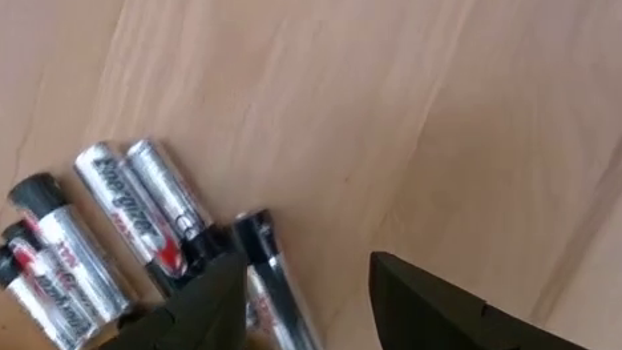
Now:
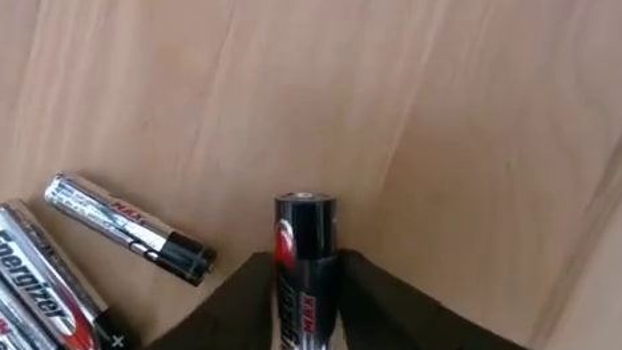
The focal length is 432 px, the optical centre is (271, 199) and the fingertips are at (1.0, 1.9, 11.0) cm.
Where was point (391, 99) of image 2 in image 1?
[417, 96]
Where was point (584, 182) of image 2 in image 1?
[588, 173]
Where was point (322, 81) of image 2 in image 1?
[358, 79]
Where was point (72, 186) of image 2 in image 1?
[149, 153]
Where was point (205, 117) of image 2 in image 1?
[255, 101]
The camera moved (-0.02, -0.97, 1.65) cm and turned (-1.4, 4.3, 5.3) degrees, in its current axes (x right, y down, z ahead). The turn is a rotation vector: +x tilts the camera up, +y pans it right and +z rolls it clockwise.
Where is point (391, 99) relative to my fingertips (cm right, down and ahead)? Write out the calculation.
Match in image 1: (417, 96)
Lens distortion: small
With the camera's turn undone = (417, 96) rotated by (1.4, -4.3, -5.3) degrees = (372, 76)
Parallax in y = 76 − 99 = -23 px
Pixels from centre = 76 − 199 = -123 px
Depth = (focal length × move down − pixels from centre × move ahead) ÷ parallax = (432 × (-0.97) − (-123) × 1.65) ÷ (-23) = (-419.04 − (-202.95)) ÷ (-23) = -216.09 ÷ (-23) = 9.4 cm
Right of the camera = (x − centre x) × depth ÷ focal length = (391 − 271) × 9.4 ÷ 432 = 2.6 cm
Down from the camera = (y − centre y) × depth ÷ focal length = (99 − 199) × 9.4 ÷ 432 = -2.2 cm
Offset = (right, down, depth) − fingertips = (2.6, -2.2, 9.4) − (1.0, 1.9, 11.0) = (1.6, -4.1, -1.6) cm
If I closed now, would that point be between the fingertips? no
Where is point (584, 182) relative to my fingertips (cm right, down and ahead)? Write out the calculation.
Match in image 1: (588, 173)
Lens distortion: small
With the camera's turn undone = (588, 173) rotated by (1.4, -4.3, -5.3) degrees = (537, 138)
Parallax in x = 537 − 584 = -47 px
Pixels from centre = 537 − 271 = 266 px
Depth = (focal length × move right − pixels from centre × move ahead) ÷ parallax = (432 × (-0.02) − 266 × 1.65) ÷ (-47) = (-8.64 − 438.9) ÷ (-47) = -447.54 ÷ (-47) = 9.5 cm
Right of the camera = (x − centre x) × depth ÷ focal length = (584 − 271) × 9.5 ÷ 432 = 6.9 cm
Down from the camera = (y − centre y) × depth ÷ focal length = (182 − 199) × 9.5 ÷ 432 = -0.4 cm
Offset = (right, down, depth) − fingertips = (6.9, -0.4, 9.5) − (1.0, 1.9, 11.0) = (5.9, -2.3, -1.5) cm
If I closed now, would that point be between the fingertips? no
